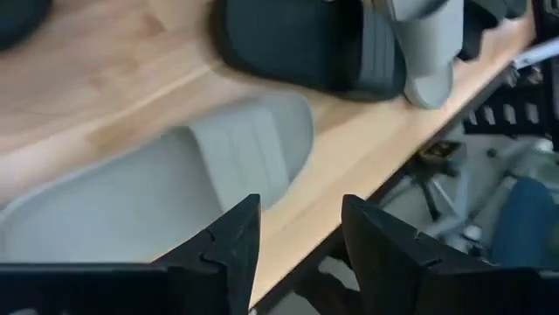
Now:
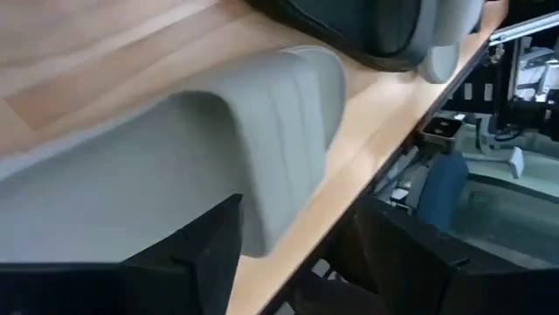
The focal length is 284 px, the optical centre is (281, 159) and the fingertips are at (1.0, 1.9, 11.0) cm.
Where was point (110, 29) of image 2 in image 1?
[141, 94]
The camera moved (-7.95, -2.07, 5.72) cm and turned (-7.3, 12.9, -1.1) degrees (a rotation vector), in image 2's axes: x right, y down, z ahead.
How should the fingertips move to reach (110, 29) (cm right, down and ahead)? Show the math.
Match in image 1: (141, 94)
Lens distortion: small
With the camera's turn undone = (141, 94) rotated by (7.3, -12.9, 1.1) degrees = (43, 36)
Disparity in x = 43 − 110 = -67 px
Pixels from centre = 43 − 281 = -238 px
Depth = (focal length × move right − pixels from centre × move ahead) ÷ disparity = (284 × (-7.95) − (-238) × 5.72) ÷ (-67) = (-2257.8 − (-1361.36)) ÷ (-67) = -896.44 ÷ (-67) = 13.4 cm
Right of the camera = (x − centre x) × depth ÷ focal length = (110 − 281) × 13.4 ÷ 284 = -8.1 cm
Down from the camera = (y − centre y) × depth ÷ focal length = (29 − 159) × 13.4 ÷ 284 = -6.1 cm
Offset = (right, down, depth) − fingertips = (-8.1, -6.1, 13.4) − (1.0, 1.9, 11.0) = (-9.1, -8.0, 2.4) cm
Between the fingers? no
